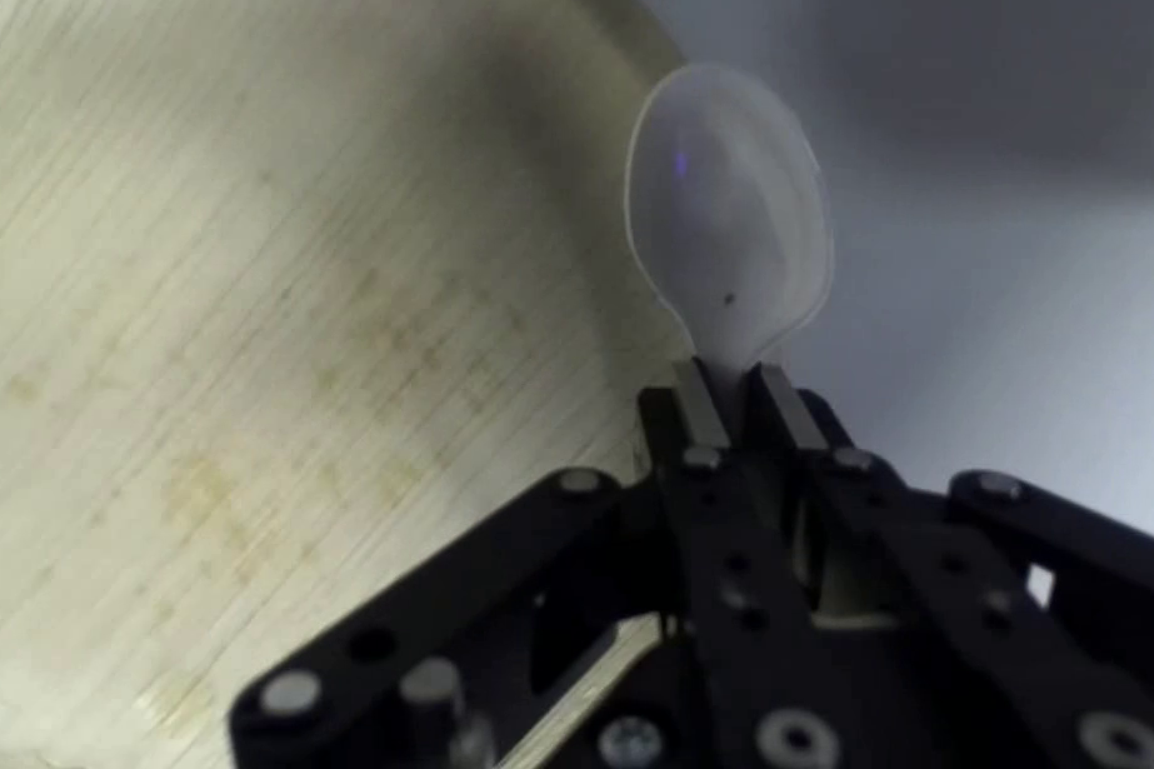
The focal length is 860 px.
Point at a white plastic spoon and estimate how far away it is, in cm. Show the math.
Pixel: (728, 199)
Endpoints: (640, 268), (813, 152)
Span in pixels = sqrt((813 - 640)^2 + (268 - 152)^2) = 208 px
Real span: about 4.1 cm
Distance = focal length * real span / span in pixels = 860 * 4.1 / 208 = 17.0 cm
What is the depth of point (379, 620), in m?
0.092
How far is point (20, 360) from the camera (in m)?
0.193
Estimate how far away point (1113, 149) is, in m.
0.230
